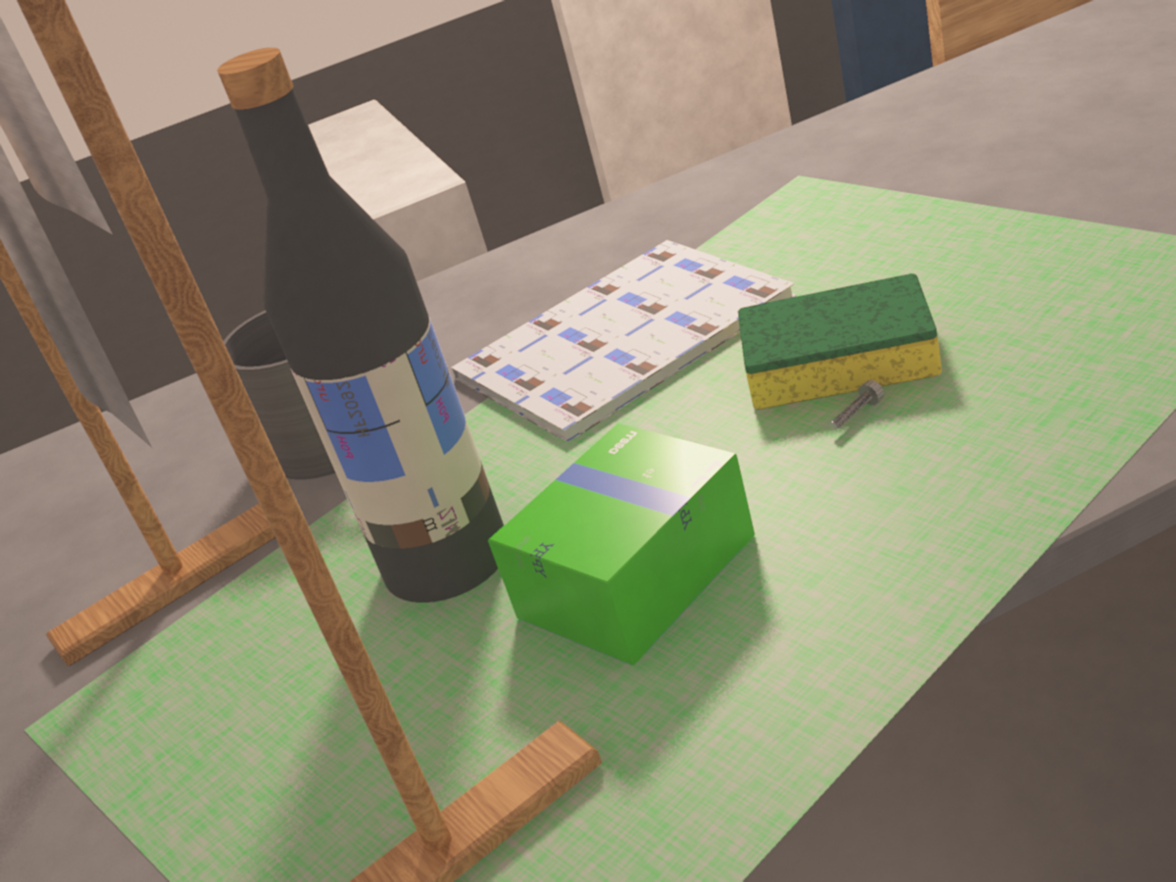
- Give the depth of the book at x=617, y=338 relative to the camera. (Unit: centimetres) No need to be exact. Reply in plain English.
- The book at x=617, y=338 sits about 92 cm away.
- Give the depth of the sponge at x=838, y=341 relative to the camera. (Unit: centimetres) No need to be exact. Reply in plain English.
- The sponge at x=838, y=341 sits about 80 cm away.
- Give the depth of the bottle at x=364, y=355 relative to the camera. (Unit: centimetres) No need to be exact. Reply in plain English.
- The bottle at x=364, y=355 sits about 66 cm away.
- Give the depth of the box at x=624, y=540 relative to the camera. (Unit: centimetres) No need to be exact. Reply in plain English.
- The box at x=624, y=540 sits about 66 cm away.
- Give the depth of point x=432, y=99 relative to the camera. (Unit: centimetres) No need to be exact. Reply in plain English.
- Point x=432, y=99 sits about 443 cm away.
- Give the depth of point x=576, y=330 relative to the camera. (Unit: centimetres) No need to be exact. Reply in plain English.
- Point x=576, y=330 sits about 94 cm away.
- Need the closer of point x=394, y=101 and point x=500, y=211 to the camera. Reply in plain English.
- The closer one is point x=500, y=211.
